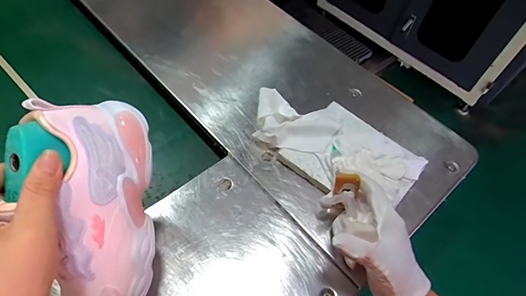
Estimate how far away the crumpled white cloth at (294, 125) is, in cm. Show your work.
Opposite edges: (258, 97), (340, 128)
Physical size ~ 12.8 cm
Apparent size = sqrt((340 - 258)**2 + (128 - 97)**2) = 88 px
Focal length ~ 350 px
Distance from the camera = focal length * physical size / apparent size = 350 * 12.8 / 88 = 50.9 cm
